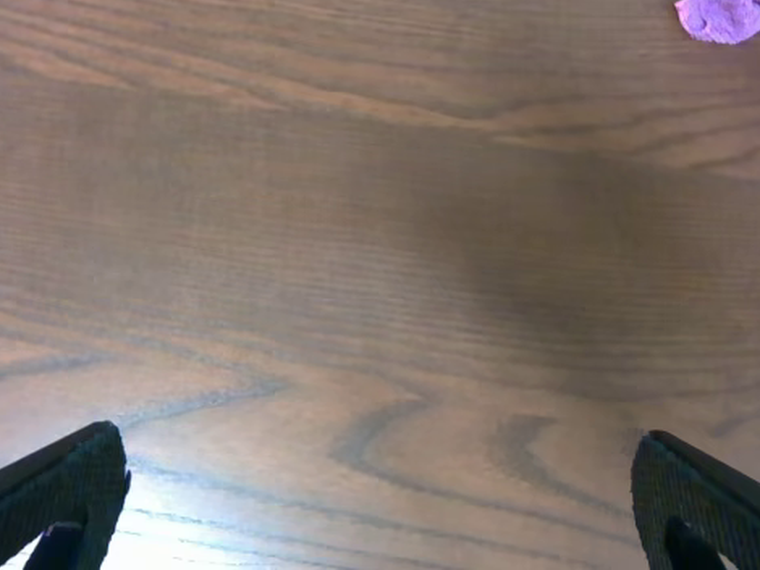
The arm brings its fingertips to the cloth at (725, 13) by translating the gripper 25cm to the right, 9cm up and 35cm forward.
